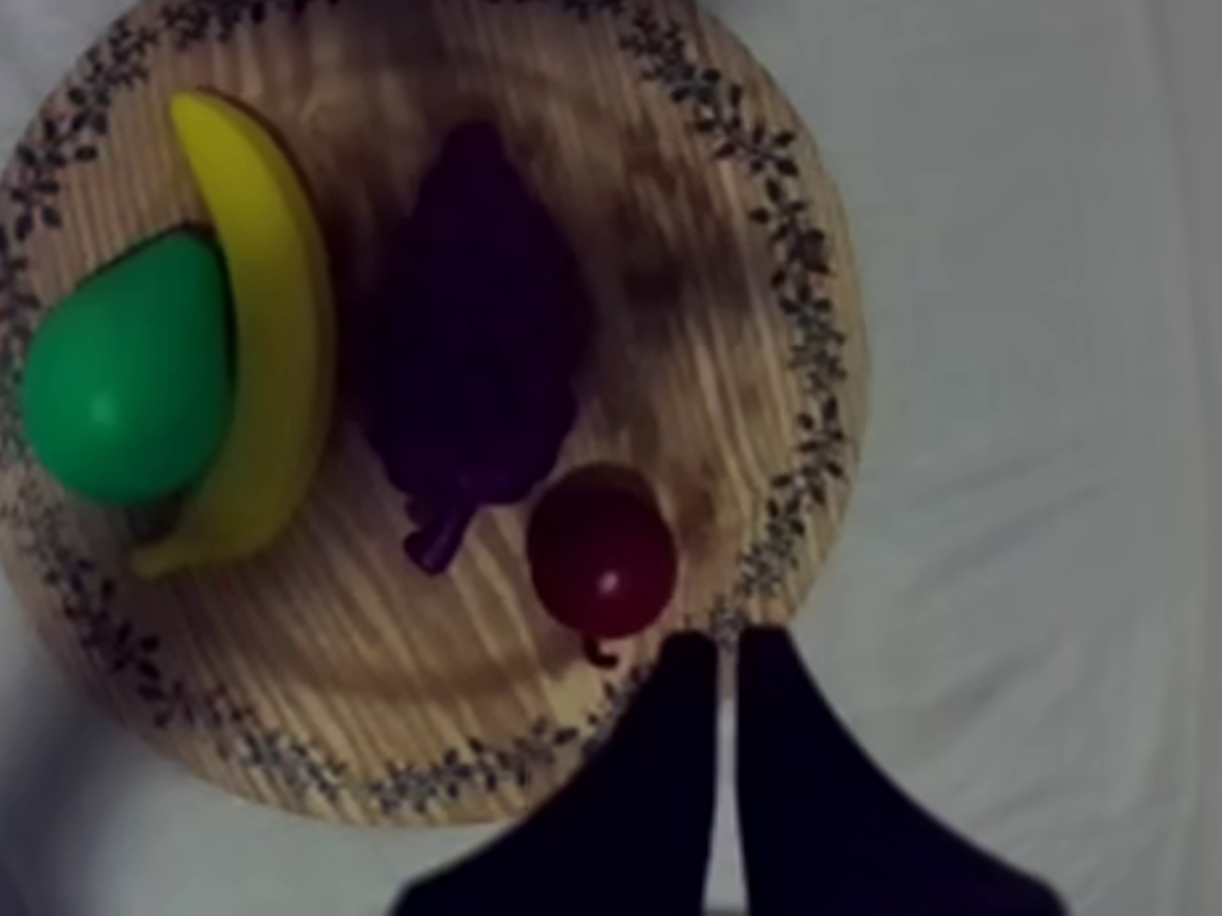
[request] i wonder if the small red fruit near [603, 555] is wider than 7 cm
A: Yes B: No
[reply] B
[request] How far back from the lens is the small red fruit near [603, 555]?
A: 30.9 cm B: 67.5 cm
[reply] A
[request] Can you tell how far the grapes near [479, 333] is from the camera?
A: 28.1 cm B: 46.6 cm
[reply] A
